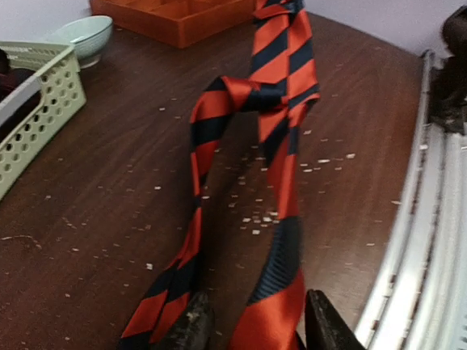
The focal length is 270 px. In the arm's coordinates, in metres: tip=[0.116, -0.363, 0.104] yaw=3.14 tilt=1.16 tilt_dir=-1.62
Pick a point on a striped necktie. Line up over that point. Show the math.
Striped necktie: pixel (284, 50)
Where the gripper would land: (246, 329)
Offset right in the image: about 0.021 m
Offset up in the image: about 0.188 m
Image right, in the arm's axes = (cos(yaw), sin(yaw)) = (cos(3.14), sin(3.14)) = (-1.000, 0.002)
Image up, in the arm's axes = (-sin(yaw), cos(yaw)) = (-0.002, -1.000)
Move = offset right * image right + offset up * image up = 0.021 * (-1.000, 0.002) + 0.188 * (-0.002, -1.000) = (-0.021, -0.188) m
Goal = tip + move = (0.116, -0.363) + (-0.021, -0.188) = (0.095, -0.551) m
Length of the move = sqrt((-0.021)^2 + (-0.188)^2) = 0.189 m
Lined up before moving (within 0.02 m)? 0.189 >= 0.02, so no
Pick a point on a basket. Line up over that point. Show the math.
Basket: pixel (56, 79)
Where the gripper would land: (246, 329)
Offset right in the image: about -0.220 m
Offset up in the image: about 0.201 m
Image right, in the arm's axes = (cos(yaw), sin(yaw)) = (cos(3.14), sin(3.14)) = (-1.000, 0.002)
Image up, in the arm's axes = (-sin(yaw), cos(yaw)) = (-0.002, -1.000)
Move = offset right * image right + offset up * image up = -0.220 * (-1.000, 0.002) + 0.201 * (-0.002, -1.000) = (0.220, -0.201) m
Goal = tip + move = (0.116, -0.363) + (0.220, -0.201) = (0.336, -0.564) m
Length of the move = sqrt(0.220^2 + (-0.201)^2) = 0.298 m
Lined up before moving (within 0.02 m)? 0.298 >= 0.02, so no
